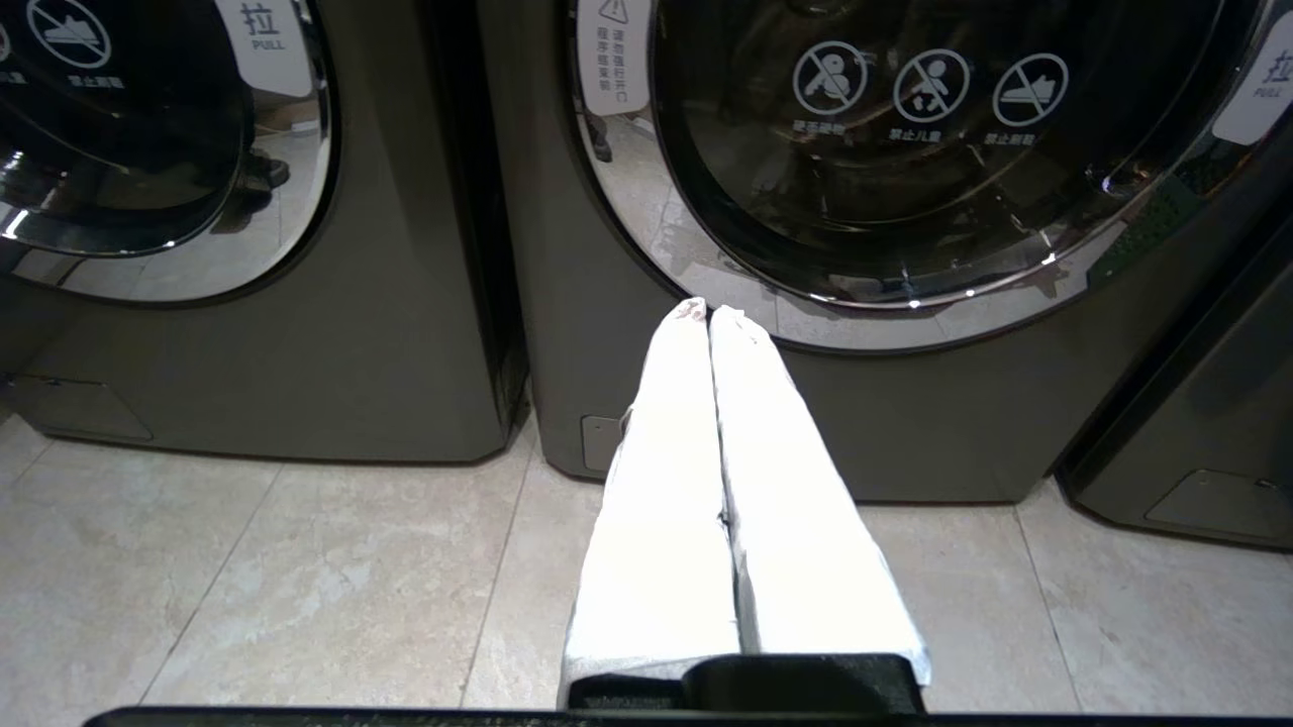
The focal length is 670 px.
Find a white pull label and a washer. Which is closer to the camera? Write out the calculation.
White pull label: at (603, 64), depth ≈ 47.9 cm
Washer: at (967, 253), depth ≈ 58.6 cm
Depths: 47.9 < 58.6
Closer: white pull label
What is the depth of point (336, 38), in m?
0.498
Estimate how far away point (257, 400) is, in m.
0.797
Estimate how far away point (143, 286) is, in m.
0.661
